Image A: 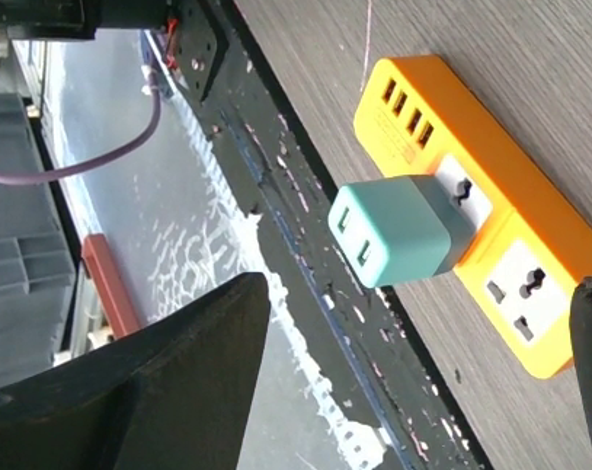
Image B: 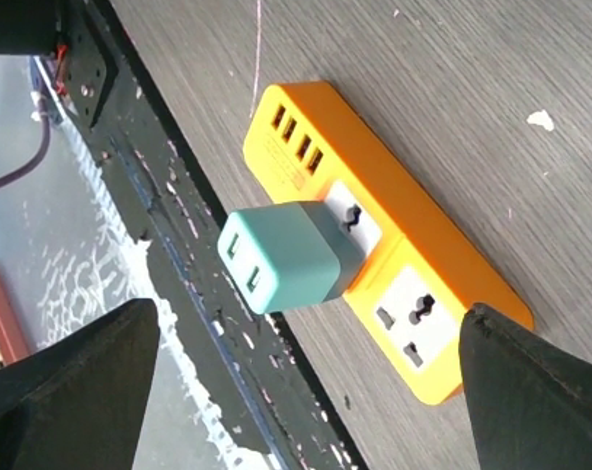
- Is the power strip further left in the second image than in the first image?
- yes
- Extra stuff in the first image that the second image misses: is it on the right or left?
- left
